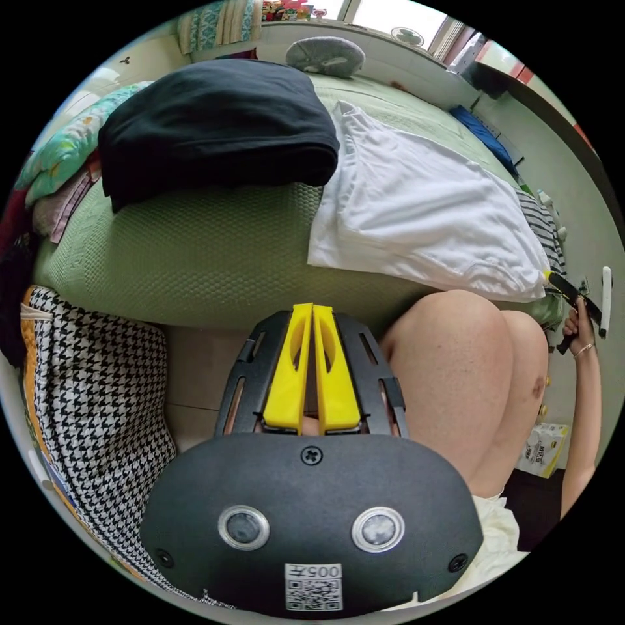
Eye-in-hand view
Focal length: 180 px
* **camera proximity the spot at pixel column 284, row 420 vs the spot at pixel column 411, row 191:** spot at pixel column 284, row 420
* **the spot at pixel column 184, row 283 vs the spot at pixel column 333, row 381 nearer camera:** spot at pixel column 333, row 381
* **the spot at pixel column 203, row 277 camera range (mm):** 170
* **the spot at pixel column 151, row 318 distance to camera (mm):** 191
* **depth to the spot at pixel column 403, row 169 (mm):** 193
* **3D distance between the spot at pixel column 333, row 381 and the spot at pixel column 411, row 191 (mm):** 251
